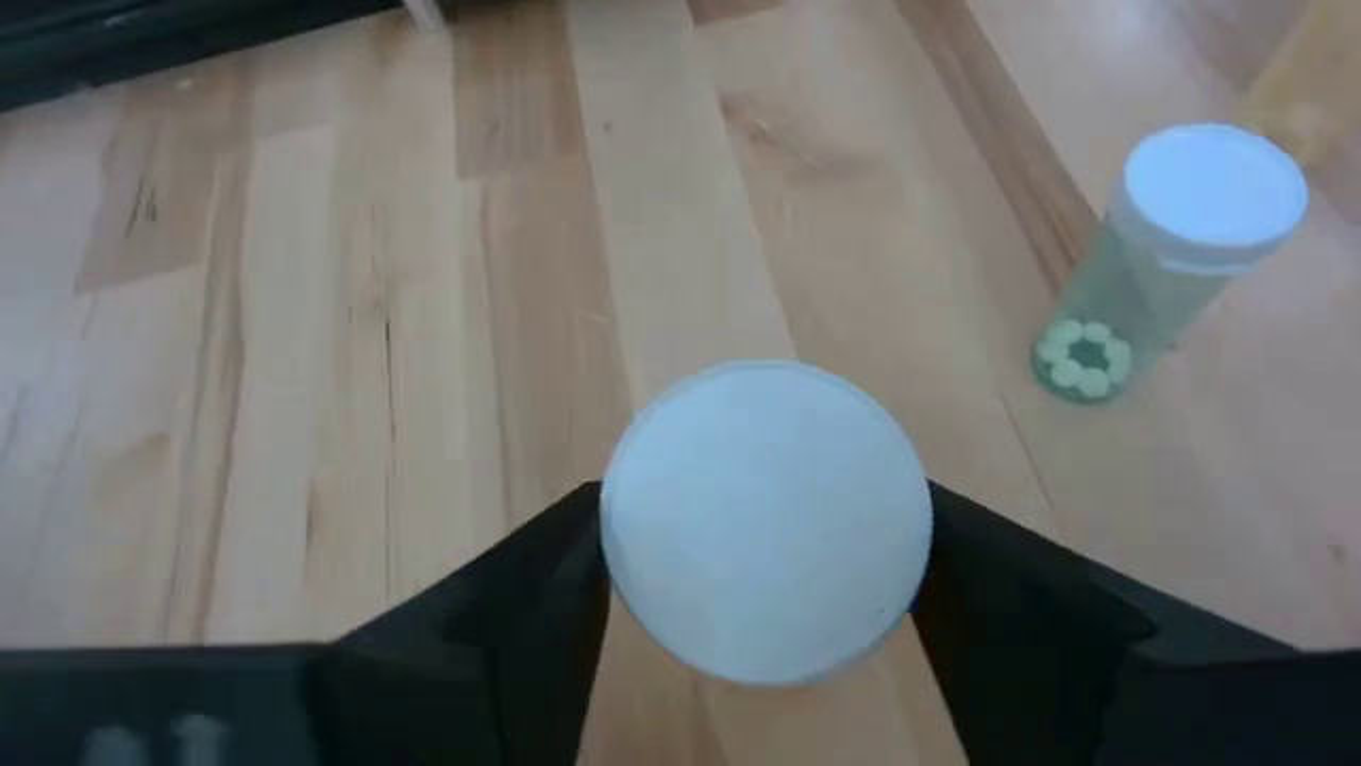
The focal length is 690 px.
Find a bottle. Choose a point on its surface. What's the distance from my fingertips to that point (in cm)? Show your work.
Where the fingertips would meet: at (750, 510), depth ≈ 11.0 cm
Bottle: at (1213, 192), depth ≈ 11.1 cm
Forward = object depth − fingertip depth = 11.1 − 11.0 = 0.1 cm
Right of the fingertips ≈ 7.6 cm
Down from the fingertips ≈ -5.1 cm
Distance = √(forward² + right² + down²) = √(0.1² + 7.6² + (-5.1)²) = 9.2 cm
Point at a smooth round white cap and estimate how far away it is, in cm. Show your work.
Position in the image: (768, 496)
Edges: (602, 523), (930, 523)
Size in pixels = 930 − 602 = 328 px
Physical size ≈ 4.3 cm
Depth = focal length × physical size ÷ size in pixels = 690 × 4.3 ÷ 328 = 9.0 cm
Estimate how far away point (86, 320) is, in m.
0.218
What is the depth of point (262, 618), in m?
0.165
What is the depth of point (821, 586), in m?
0.087
